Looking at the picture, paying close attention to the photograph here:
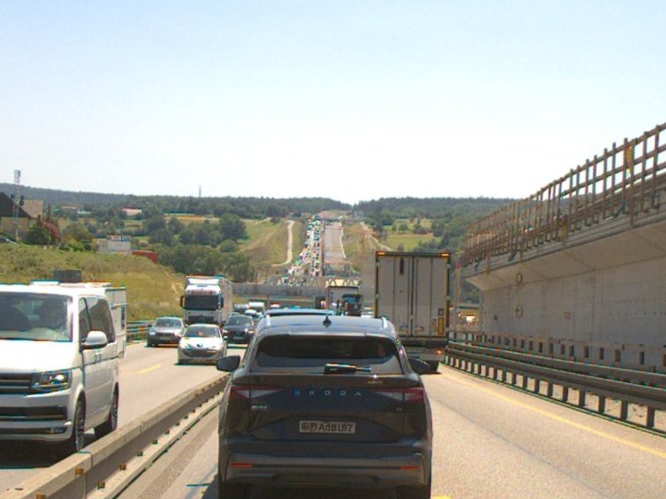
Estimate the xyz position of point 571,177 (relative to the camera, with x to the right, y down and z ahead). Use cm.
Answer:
(785, -225, 4566)

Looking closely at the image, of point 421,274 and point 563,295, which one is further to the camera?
point 563,295

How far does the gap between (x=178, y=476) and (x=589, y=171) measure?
3061cm

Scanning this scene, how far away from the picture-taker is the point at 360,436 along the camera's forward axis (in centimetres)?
1076

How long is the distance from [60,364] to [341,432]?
6.04 metres

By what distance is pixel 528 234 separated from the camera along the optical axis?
54.3m

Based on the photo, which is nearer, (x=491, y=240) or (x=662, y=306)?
(x=662, y=306)

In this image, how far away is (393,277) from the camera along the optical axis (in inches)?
1877

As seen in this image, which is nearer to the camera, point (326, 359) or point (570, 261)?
point (326, 359)

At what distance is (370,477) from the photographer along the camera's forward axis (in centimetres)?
1067

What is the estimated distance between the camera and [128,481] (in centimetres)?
1269

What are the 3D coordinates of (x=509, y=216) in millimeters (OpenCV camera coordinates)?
(7569, -1331, 59637)

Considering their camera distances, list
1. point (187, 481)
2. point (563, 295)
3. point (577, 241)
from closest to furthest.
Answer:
point (187, 481) < point (577, 241) < point (563, 295)

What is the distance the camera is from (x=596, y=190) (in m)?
41.9

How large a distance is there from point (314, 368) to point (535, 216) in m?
42.8

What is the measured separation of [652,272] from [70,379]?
26319 mm

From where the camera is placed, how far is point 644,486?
13836 millimetres

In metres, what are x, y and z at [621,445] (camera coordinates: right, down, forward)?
(3.97, 2.57, 18.98)

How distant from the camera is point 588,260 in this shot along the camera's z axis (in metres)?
46.3

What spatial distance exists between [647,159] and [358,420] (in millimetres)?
26209

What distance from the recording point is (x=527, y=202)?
5551 cm

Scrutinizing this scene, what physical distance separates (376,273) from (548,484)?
33.4 meters

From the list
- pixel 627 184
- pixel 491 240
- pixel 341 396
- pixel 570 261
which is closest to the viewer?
pixel 341 396
